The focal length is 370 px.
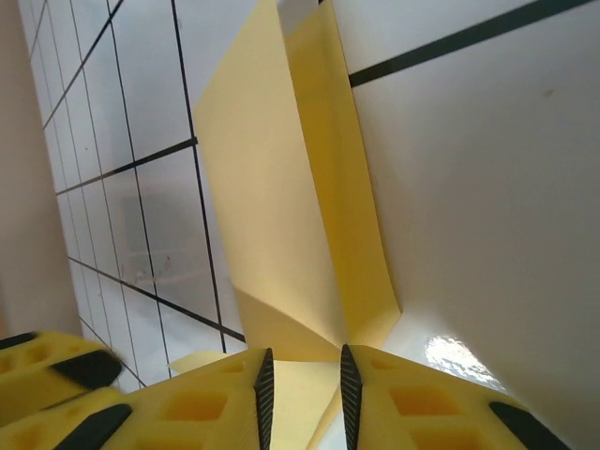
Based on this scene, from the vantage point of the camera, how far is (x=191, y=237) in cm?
21.0

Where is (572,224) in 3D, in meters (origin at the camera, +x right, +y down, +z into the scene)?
(0.054, -0.001, 0.072)

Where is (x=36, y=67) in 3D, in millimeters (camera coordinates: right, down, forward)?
(-380, -232, 528)

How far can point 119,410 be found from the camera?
6.3 centimetres

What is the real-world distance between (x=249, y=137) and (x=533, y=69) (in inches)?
3.96

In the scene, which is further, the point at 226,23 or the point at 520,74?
the point at 226,23

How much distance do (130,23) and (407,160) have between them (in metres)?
0.215

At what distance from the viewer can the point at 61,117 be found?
0.445m

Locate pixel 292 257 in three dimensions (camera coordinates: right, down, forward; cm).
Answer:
(-0.3, 1.1, 13.9)

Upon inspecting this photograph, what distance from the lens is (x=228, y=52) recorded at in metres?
0.150

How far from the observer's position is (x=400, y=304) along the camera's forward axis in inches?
4.21

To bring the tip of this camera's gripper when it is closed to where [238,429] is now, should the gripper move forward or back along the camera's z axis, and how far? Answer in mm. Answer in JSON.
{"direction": "back", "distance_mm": 33}

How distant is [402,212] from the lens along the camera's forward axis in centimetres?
10.1

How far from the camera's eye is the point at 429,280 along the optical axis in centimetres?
9.8

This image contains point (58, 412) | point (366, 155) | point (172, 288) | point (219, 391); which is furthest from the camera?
point (172, 288)

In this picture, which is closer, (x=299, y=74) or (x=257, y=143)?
(x=299, y=74)

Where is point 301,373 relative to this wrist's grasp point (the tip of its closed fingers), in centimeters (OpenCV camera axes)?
(-0.1, 2.4, 5.5)

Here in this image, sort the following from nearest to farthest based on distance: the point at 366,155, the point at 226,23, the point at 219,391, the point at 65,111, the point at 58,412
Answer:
the point at 219,391, the point at 366,155, the point at 58,412, the point at 226,23, the point at 65,111

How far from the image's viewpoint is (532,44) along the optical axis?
7.2 cm

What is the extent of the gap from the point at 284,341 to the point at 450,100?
11.0 centimetres

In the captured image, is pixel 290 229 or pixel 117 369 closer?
pixel 290 229

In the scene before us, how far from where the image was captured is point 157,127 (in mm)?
221

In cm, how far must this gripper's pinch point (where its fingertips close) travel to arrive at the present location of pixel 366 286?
3.2

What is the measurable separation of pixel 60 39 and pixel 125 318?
0.294 meters

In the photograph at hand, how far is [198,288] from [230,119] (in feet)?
0.342

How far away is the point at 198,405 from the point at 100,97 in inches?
12.11

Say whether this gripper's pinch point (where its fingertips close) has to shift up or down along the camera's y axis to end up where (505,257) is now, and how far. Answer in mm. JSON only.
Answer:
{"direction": "up", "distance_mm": 28}
